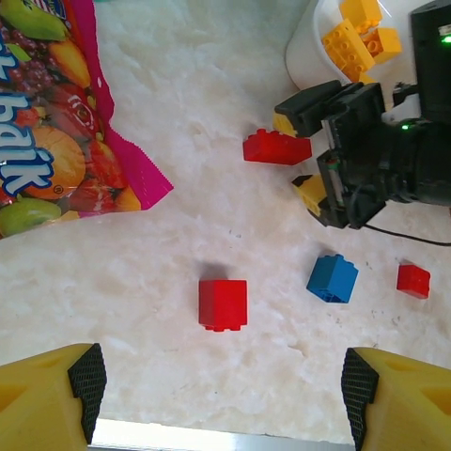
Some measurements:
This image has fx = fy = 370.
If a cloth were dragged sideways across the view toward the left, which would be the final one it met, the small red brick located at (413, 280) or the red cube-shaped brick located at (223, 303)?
the red cube-shaped brick

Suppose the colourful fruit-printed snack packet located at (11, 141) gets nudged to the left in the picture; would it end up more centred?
no

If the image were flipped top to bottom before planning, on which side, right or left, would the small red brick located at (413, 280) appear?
right

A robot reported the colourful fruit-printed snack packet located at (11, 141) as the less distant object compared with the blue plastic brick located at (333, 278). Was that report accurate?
yes

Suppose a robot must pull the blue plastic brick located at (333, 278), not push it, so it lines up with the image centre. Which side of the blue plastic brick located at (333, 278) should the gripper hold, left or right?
left

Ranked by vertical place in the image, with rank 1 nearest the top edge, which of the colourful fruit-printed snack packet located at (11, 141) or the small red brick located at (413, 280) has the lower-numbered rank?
the colourful fruit-printed snack packet

